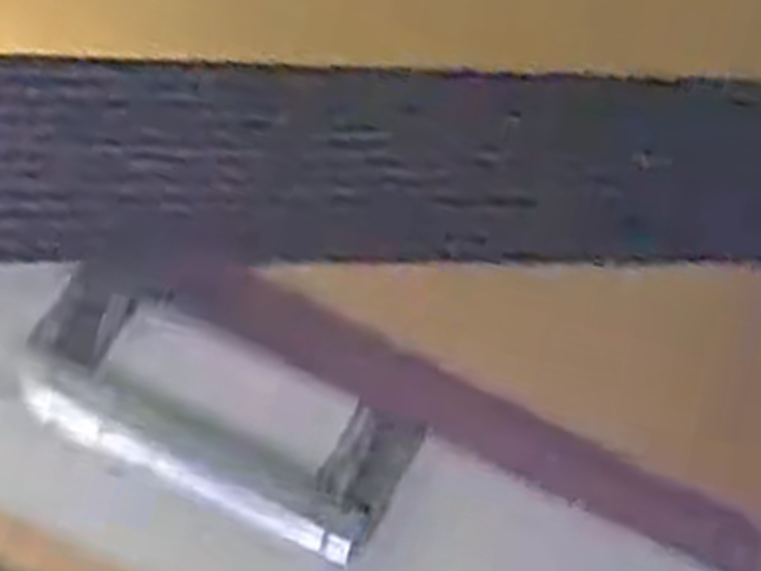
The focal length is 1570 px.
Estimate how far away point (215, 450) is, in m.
0.67
